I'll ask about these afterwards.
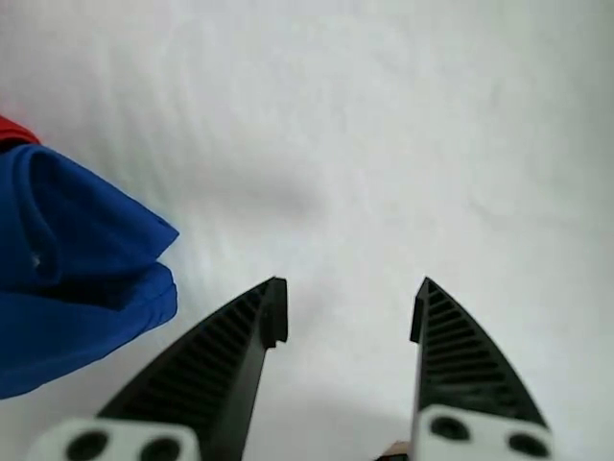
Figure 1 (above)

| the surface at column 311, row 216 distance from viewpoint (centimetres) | 16.1 |
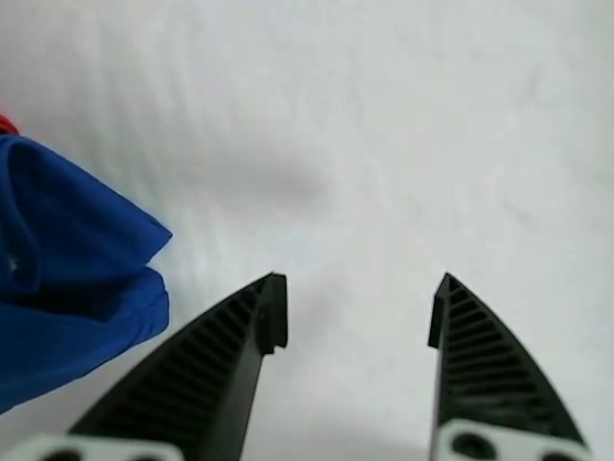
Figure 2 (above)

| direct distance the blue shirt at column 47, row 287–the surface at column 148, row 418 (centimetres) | 8.4 |
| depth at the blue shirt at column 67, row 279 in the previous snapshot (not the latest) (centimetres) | 14.7 |
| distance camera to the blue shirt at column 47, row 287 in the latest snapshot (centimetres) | 15.0 |
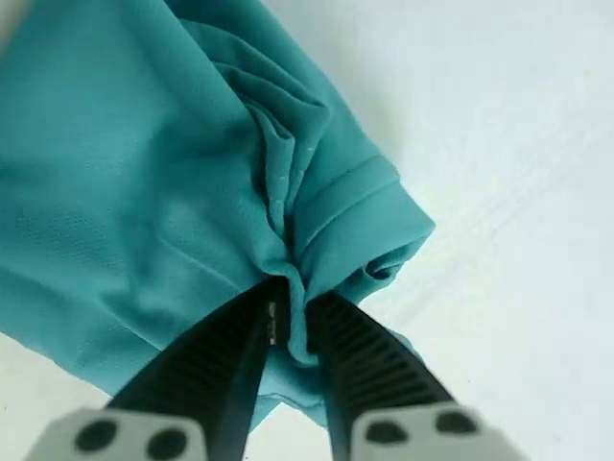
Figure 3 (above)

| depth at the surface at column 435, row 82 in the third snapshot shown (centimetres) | 16.8 |
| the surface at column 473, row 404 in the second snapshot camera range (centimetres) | 8.6 |
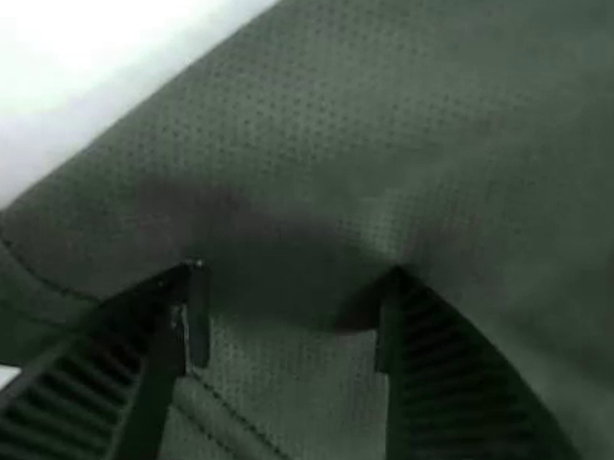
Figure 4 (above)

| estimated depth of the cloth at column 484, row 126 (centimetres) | 12.2 |
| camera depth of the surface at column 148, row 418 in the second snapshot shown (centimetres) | 8.6 |
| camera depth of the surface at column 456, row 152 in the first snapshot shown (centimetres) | 15.1 |
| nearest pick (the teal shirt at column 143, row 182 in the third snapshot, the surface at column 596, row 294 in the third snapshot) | teal shirt at column 143, row 182 in the third snapshot |
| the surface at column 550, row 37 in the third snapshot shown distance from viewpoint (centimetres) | 16.6 |
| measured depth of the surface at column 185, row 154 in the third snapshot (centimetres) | 15.3 |
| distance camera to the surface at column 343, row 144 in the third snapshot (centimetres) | 15.0 |
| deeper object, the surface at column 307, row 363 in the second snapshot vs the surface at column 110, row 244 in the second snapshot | surface at column 307, row 363 in the second snapshot |
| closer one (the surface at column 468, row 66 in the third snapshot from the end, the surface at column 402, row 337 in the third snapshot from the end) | surface at column 468, row 66 in the third snapshot from the end |
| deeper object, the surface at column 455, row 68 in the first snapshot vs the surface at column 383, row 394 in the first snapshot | surface at column 383, row 394 in the first snapshot |
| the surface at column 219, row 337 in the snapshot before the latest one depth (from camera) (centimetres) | 10.3 |
